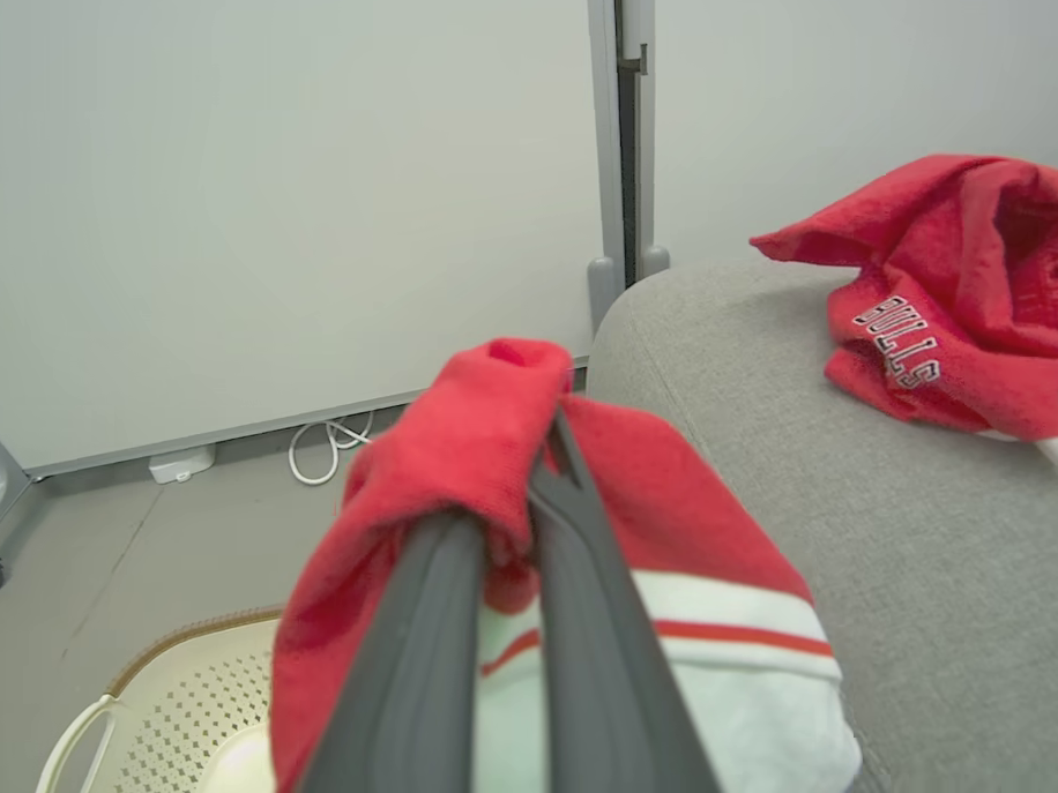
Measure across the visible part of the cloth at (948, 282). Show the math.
Real span ≈ 13.2 cm
Opposite edges: (900, 418), (994, 157)
Apparent span = √((994 - 900)² + (418 - 157)²) = 277 px
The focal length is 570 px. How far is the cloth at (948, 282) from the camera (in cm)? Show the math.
Distance = focal length × real span / apparent span = 570 × 13.2 / 277 = 27.2 cm
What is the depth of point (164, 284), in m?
0.731
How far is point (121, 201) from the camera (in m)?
0.668
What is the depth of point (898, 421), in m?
0.285
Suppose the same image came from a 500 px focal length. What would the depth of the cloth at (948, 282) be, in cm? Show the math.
Distance = focal length × real span / apparent span = 500 × 13.2 / 277 = 23.8 cm
